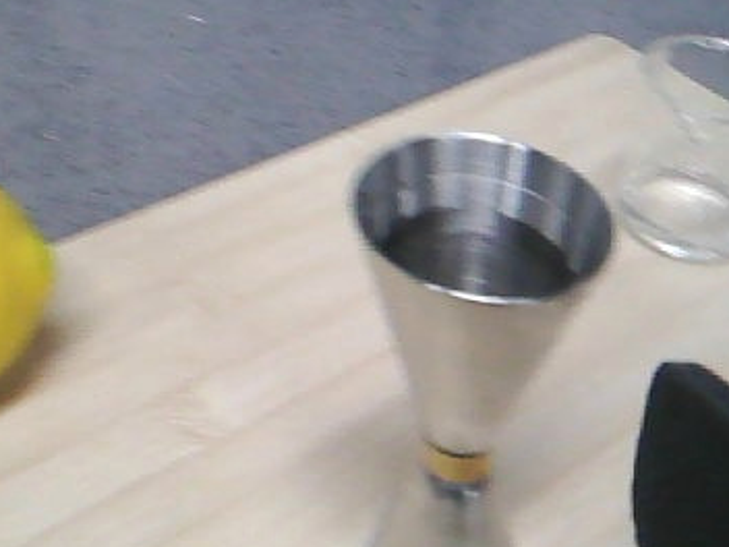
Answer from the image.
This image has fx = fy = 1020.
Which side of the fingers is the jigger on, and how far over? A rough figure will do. 4 cm to the right.
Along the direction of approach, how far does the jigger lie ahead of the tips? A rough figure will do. 9 cm.
